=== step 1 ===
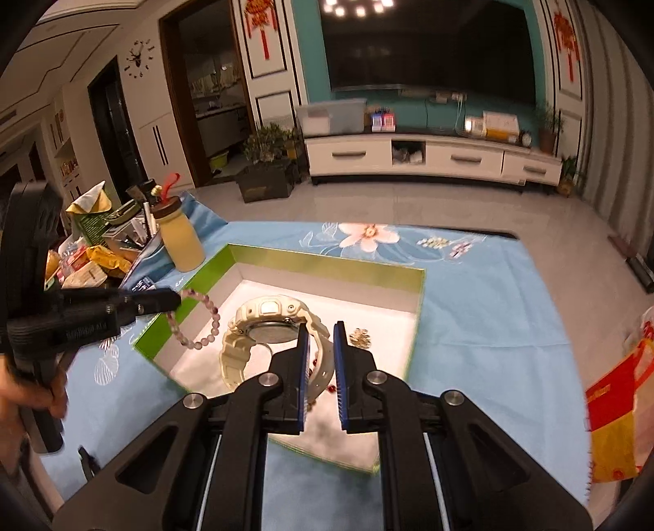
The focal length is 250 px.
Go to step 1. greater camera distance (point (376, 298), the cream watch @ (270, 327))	point (376, 298)
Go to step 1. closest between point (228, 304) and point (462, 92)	point (228, 304)
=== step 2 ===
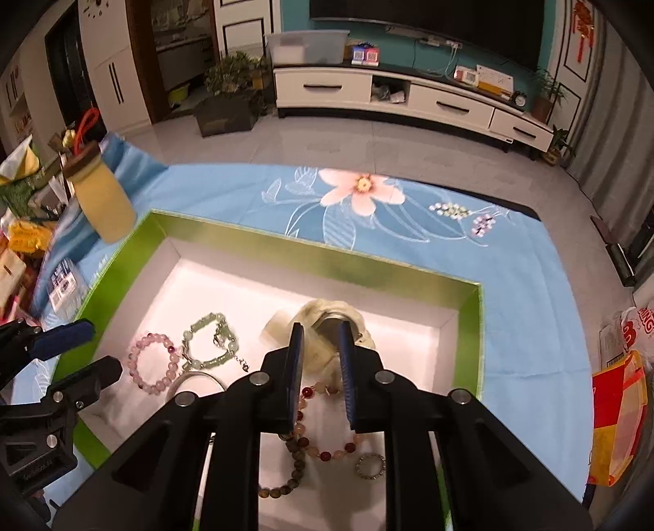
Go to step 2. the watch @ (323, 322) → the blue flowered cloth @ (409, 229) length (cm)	17.8
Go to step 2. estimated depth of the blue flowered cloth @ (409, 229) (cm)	26.7
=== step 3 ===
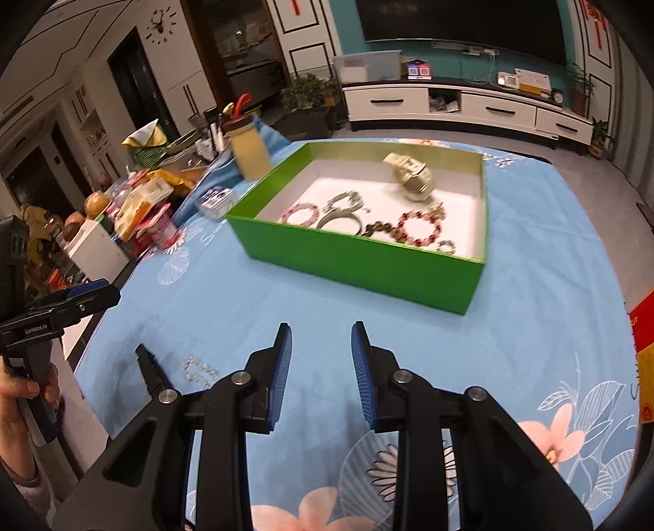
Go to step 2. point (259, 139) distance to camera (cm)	131.5
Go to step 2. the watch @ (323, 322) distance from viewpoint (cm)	13.6
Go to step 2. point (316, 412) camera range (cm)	15.9
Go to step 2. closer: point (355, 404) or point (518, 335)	point (355, 404)
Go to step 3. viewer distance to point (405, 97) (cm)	137.0
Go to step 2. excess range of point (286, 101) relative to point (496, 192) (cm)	28.2
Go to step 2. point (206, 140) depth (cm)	136.9
